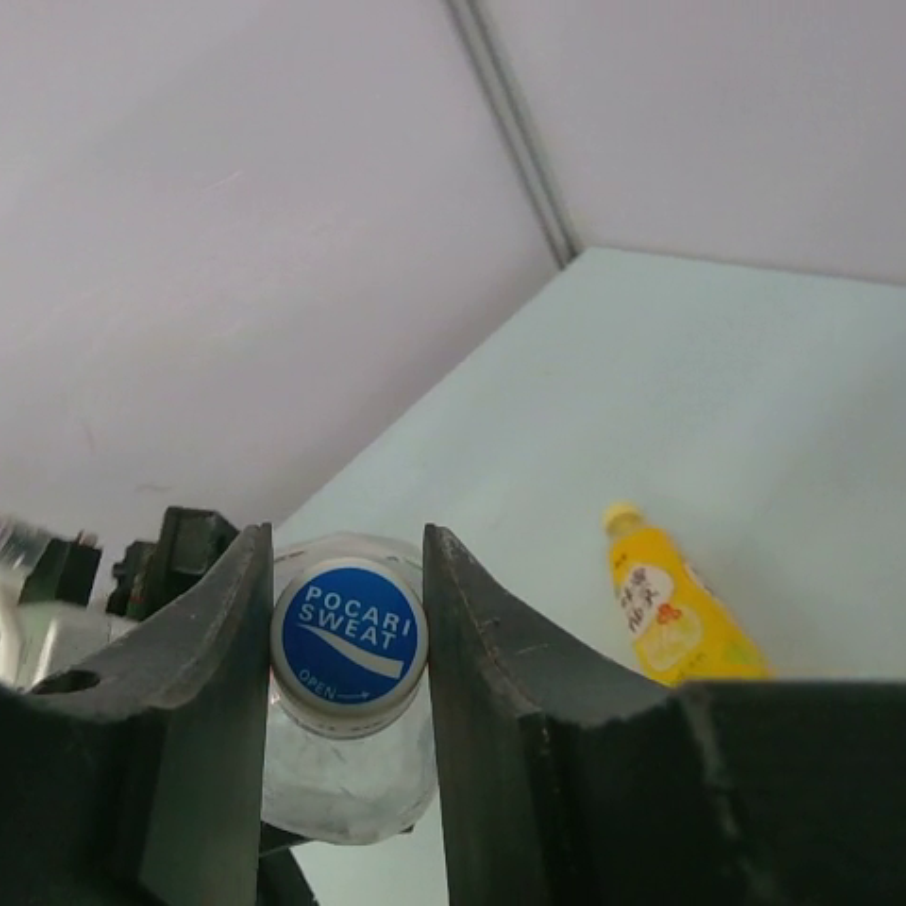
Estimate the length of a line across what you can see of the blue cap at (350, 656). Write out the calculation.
Physical size ≈ 3.0 cm
Edges: (350, 557), (350, 735)
Size in pixels = 735 − 557 = 178 px
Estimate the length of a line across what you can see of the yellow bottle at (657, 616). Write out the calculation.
Physical size ≈ 5.7 cm
Edges: (632, 636), (702, 582)
Size in pixels = √((702 − 632)² + (636 − 582)²) = 88 px
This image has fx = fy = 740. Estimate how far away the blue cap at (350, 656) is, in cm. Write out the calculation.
Distance from the camera = focal length × physical size / size in pixels = 740 × 3.0 / 178 = 12.5 cm
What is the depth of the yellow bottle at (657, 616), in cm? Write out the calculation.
Distance from the camera = focal length × physical size / size in pixels = 740 × 5.7 / 88 = 47.9 cm
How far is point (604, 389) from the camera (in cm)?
74.7
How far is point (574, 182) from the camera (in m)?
0.895
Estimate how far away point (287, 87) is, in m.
0.766
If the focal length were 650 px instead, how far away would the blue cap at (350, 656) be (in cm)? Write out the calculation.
Distance from the camera = focal length × physical size / size in pixels = 650 × 3.0 / 178 = 11.0 cm
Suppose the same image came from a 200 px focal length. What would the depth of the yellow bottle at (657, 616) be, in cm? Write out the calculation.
Distance from the camera = focal length × physical size / size in pixels = 200 × 5.7 / 88 = 13.0 cm
